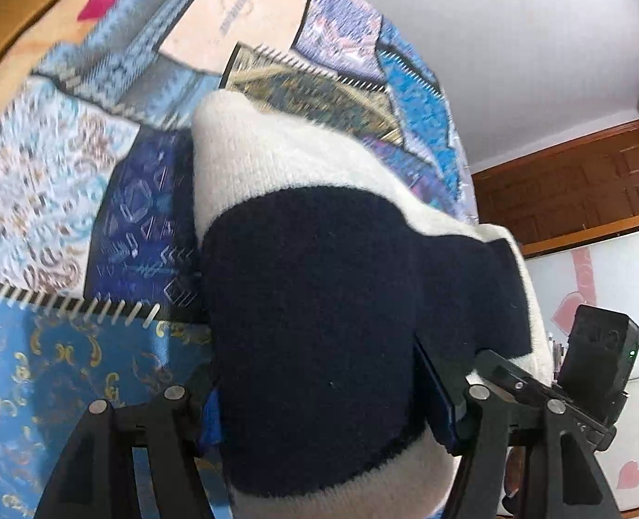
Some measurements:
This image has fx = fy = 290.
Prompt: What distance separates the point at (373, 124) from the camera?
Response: The depth is 33.8 centimetres.

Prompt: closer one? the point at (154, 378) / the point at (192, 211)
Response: The nearer one is the point at (154, 378).

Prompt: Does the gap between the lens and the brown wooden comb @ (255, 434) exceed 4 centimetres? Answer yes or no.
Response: I can't tell, because I don't see any brown wooden comb.

